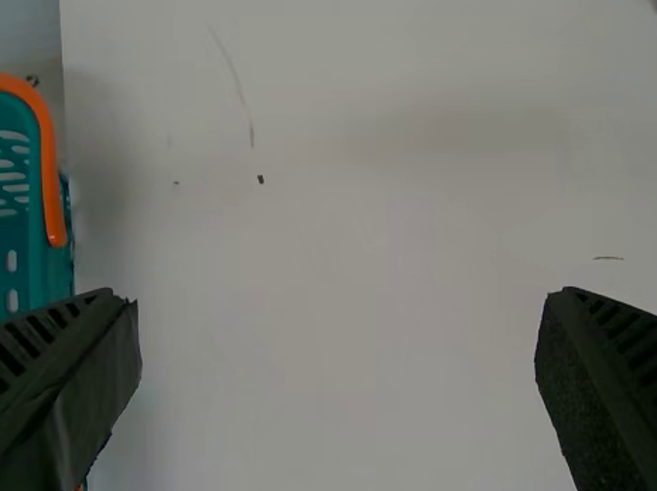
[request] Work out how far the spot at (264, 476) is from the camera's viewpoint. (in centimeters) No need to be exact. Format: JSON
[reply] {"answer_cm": 34}
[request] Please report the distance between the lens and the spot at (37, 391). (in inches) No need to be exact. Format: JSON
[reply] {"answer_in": 3}
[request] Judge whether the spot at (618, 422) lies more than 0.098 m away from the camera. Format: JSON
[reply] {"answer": false}
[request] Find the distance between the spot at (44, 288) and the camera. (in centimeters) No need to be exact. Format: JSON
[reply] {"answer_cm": 31}
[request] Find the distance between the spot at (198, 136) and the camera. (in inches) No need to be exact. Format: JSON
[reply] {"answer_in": 16}
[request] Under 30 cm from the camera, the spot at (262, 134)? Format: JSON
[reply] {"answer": false}
